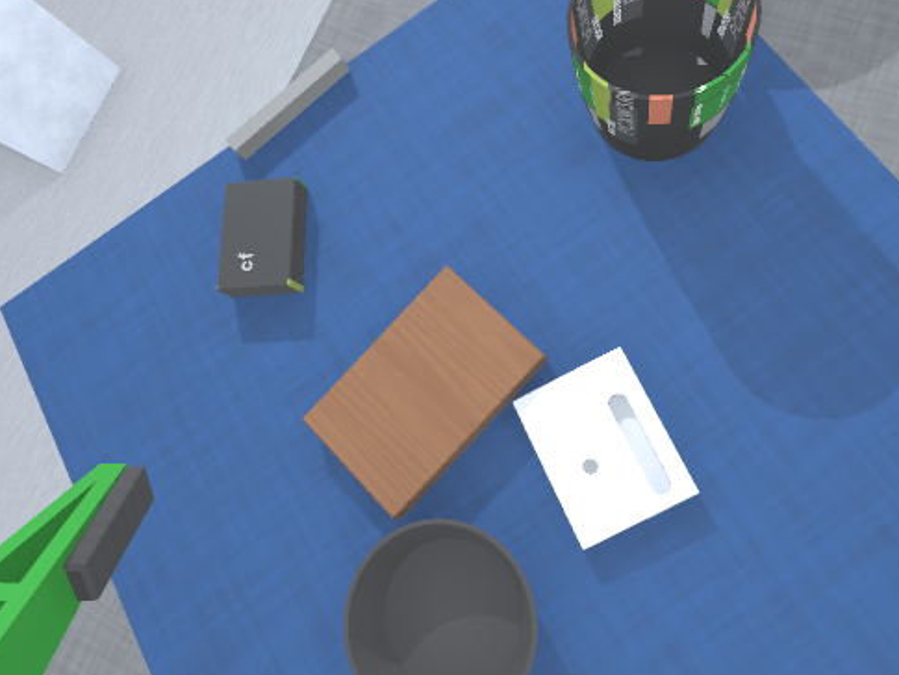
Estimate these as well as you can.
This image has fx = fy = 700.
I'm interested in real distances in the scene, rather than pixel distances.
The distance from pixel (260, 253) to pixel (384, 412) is 11 cm.
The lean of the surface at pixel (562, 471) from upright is 90 deg.
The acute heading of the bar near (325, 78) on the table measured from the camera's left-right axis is 39 deg.
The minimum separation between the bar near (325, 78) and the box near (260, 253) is 2 cm.
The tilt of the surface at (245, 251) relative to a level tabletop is 0 deg.
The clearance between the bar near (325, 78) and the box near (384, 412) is 13 cm.
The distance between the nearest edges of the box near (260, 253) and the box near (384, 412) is 5 cm.
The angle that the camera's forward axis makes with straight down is 17 deg.
